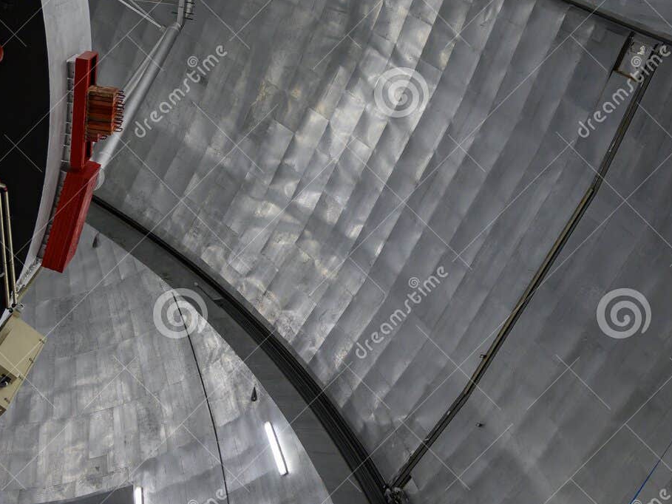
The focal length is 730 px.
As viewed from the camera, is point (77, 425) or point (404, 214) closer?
point (404, 214)

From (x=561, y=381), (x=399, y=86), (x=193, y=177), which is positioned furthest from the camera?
(x=193, y=177)

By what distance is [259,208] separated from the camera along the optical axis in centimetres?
1619

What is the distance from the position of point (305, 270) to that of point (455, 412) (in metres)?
4.47

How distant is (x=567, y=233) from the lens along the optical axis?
11796mm

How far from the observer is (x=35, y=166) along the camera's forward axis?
8.69m

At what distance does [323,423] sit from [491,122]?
6.83 m

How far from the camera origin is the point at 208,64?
16.1m

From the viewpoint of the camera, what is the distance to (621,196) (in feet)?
36.3

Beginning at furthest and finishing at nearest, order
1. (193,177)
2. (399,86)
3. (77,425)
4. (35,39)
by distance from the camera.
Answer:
(77,425) > (193,177) > (399,86) > (35,39)

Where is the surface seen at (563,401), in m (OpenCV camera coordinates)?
(3.47, 2.28, 11.48)

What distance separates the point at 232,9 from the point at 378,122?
4229 mm

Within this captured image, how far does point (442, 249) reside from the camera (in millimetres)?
13580

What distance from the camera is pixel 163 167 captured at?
1709 centimetres

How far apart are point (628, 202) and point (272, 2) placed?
27.3 feet

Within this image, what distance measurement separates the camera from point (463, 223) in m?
13.3

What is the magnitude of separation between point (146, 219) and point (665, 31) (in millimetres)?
11992

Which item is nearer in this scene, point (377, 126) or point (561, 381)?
point (561, 381)

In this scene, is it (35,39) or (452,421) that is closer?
(35,39)

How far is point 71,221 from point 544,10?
8.09 m

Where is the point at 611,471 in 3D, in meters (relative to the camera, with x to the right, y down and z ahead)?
(3.83, 3.07, 10.58)

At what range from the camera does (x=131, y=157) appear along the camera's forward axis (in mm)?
17296

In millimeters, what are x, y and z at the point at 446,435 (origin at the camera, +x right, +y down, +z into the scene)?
(1951, 3278, 13319)
